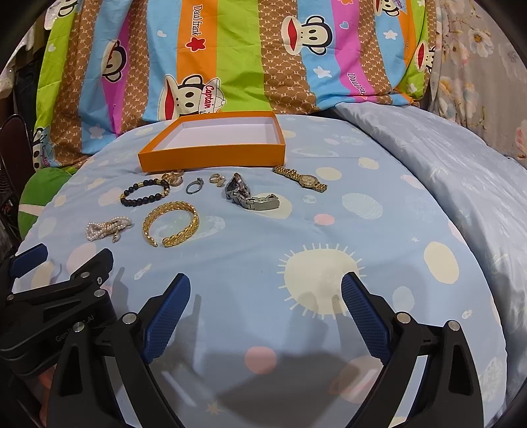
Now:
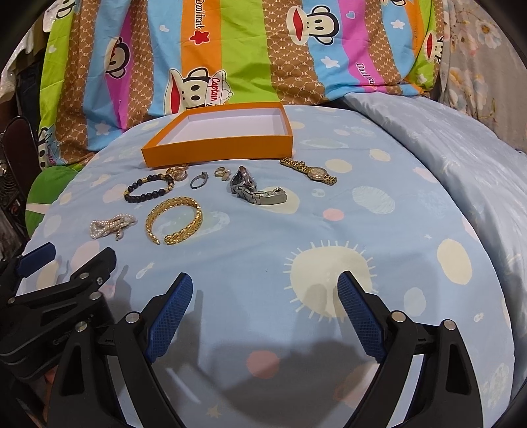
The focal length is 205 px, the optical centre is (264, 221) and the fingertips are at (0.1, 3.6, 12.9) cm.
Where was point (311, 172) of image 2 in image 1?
[303, 179]
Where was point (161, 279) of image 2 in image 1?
[158, 280]
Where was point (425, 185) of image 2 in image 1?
[412, 192]
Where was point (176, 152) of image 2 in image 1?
[172, 158]
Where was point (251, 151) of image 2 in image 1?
[245, 159]
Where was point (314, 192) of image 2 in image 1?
[305, 198]
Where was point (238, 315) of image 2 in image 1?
[235, 316]
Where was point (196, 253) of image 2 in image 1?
[193, 256]
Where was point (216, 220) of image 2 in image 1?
[212, 224]
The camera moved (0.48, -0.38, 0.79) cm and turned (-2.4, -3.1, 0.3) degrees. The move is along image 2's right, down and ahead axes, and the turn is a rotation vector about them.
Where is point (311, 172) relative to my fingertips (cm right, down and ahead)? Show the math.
Match in image 1: (303, 179)
Lens distortion: small
With the camera's turn undone = (303, 179) rotated by (2.4, 3.1, -0.3) degrees = (315, 169)
Shift in x = 315 − 311 = 4 px, too small to triangulate
Estimated depth ≈ 22.4 cm
Right of the camera ≈ 5.4 cm
Down from the camera ≈ -5.6 cm
Offset = (right, down, depth) − fingertips = (5.4, -5.6, 22.4) − (0.1, 3.6, 12.9) = (5.3, -9.2, 9.5) cm
Between the fingers? no
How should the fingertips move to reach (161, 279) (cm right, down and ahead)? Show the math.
Match in image 1: (158, 280)
Lens distortion: large, but it mostly cancels out here
With the camera's turn undone = (158, 280) rotated by (2.4, 3.1, -0.3) degrees = (173, 270)
Shift in x = 173 − 161 = 12 px
Pixels from centre = 173 − 264 = -91 px
Depth = (focal length × move right − pixels from centre × move ahead) ÷ shift = (205 × 0.48 − (-91) × 0.79) ÷ 12 = (98.4 − (-71.89)) ÷ 12 = 170.29 ÷ 12 = 14.2 cm
Right of the camera ≈ -8.1 cm
Down from the camera ≈ 4.6 cm
Offset = (right, down, depth) − fingertips = (-8.1, 4.6, 14.2) − (0.1, 3.6, 12.9) = (-8.2, 1.0, 1.3) cm
Between the fingers? no
